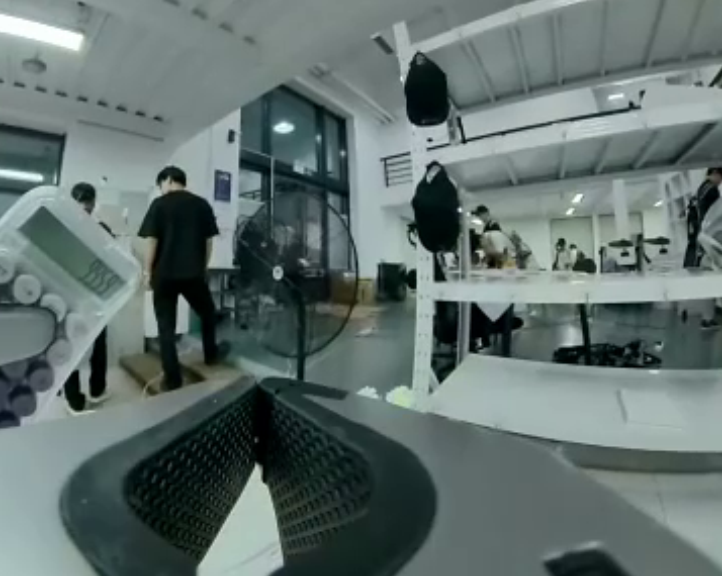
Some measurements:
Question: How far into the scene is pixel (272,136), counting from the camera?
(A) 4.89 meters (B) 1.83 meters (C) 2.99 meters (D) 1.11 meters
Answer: A

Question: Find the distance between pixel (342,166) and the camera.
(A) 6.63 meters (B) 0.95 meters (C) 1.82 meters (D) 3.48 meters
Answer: A

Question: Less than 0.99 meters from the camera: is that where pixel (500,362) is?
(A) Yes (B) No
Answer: B

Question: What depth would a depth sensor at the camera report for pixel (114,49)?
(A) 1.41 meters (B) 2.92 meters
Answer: A

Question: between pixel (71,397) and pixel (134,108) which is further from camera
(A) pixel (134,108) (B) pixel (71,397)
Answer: A

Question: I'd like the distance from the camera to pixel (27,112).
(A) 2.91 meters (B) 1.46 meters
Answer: B

